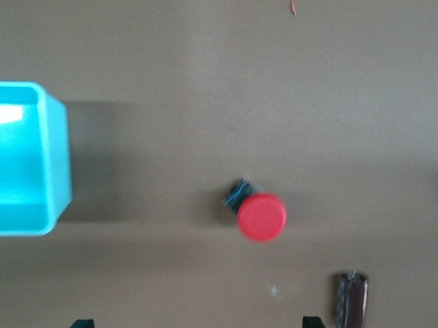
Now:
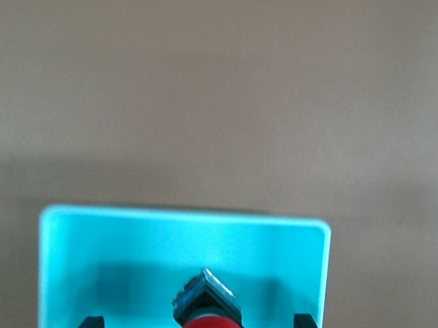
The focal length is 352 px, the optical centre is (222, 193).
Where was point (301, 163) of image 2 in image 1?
[73, 55]
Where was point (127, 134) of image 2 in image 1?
out of view
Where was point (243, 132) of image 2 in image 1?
[19, 30]
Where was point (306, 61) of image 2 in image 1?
out of view
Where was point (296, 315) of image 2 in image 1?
on the gripper
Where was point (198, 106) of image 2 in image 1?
out of view
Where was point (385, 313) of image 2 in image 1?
[162, 178]
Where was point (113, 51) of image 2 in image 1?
out of view
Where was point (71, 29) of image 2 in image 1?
out of view
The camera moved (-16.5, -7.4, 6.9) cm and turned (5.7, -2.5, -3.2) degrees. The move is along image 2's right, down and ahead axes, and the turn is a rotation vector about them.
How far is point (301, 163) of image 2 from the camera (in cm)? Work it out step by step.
Match in image 1: (73, 55)
Lens distortion: small
Without the rotation = (73, 55) rotated by (-5.7, 2.5, 3.2) degrees = (102, 89)
Shift in x = 102 − 301 = -199 px
Pixels from centre = 102 − 222 = -120 px
Depth = (focal length × move right − pixels from centre × move ahead) ÷ shift = (352 × (-16.5) − (-120) × 6.9) ÷ (-199) = (-5808 − (-828)) ÷ (-199) = -4980 ÷ (-199) = 25.0 cm
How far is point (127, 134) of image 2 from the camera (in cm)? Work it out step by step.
Match in image 1: out of view, so can't triangulate
Depth by eye ≈ 23.7 cm
